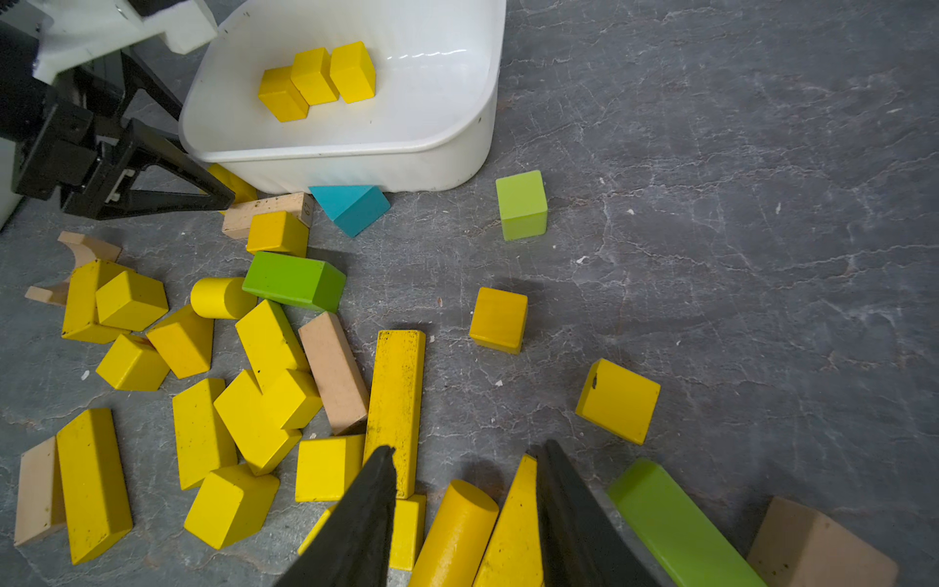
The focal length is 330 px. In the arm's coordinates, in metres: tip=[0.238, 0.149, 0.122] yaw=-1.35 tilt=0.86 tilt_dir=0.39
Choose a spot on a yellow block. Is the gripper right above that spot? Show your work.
Yellow block: pixel (99, 522)
Where the gripper would land: (500, 448)
Gap right in the picture ≈ -0.265 m
Gap up in the picture ≈ -0.045 m
Picture right, in the arm's axes = (cos(yaw), sin(yaw)) = (cos(-1.35), sin(-1.35)) = (0.219, -0.976)
Picture up, in the arm's axes = (-sin(yaw), cos(yaw)) = (0.976, 0.219)
Move = gap right × picture right + gap up × picture up = -0.265 × (0.219, -0.976) + (-0.045) × (0.976, 0.219) = (-0.102, 0.249) m
New position = tip + move = (0.238, 0.149) + (-0.102, 0.249) = (0.136, 0.398) m
Length of the move = √((-0.102)² + 0.249²) = 0.269 m
Lined up (within 0.02 m)? 0.269 ≥ 0.02, so no
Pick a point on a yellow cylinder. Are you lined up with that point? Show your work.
Yellow cylinder: pixel (458, 536)
Where the gripper would land: (500, 448)
Gap right in the picture ≈ -0.022 m
Gap up in the picture ≈ -0.037 m
Picture right, in the arm's axes = (cos(yaw), sin(yaw)) = (cos(-1.35), sin(-1.35)) = (0.219, -0.976)
Picture up, in the arm's axes = (-sin(yaw), cos(yaw)) = (0.976, 0.219)
Move = gap right × picture right + gap up × picture up = -0.022 × (0.219, -0.976) + (-0.037) × (0.976, 0.219) = (-0.041, 0.013) m
New position = tip + move = (0.238, 0.149) + (-0.041, 0.013) = (0.197, 0.162) m
Length of the move = √((-0.041)² + 0.013²) = 0.043 m
Lined up (within 0.02 m)? 0.043 ≥ 0.02, so no
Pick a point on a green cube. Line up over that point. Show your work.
Green cube: pixel (523, 200)
Where the gripper would land: (500, 448)
Gap right in the picture ≈ 0.023 m
Gap up in the picture ≈ 0.138 m
Picture right, in the arm's axes = (cos(yaw), sin(yaw)) = (cos(-1.35), sin(-1.35)) = (0.219, -0.976)
Picture up, in the arm's axes = (-sin(yaw), cos(yaw)) = (0.976, 0.219)
Move = gap right × picture right + gap up × picture up = 0.023 × (0.219, -0.976) + 0.138 × (0.976, 0.219) = (0.140, 0.008) m
New position = tip + move = (0.238, 0.149) + (0.140, 0.008) = (0.378, 0.157) m
Length of the move = √(0.140² + 0.008²) = 0.140 m
Lined up to begin with (within 0.02 m)? 0.140 ≥ 0.02, so no
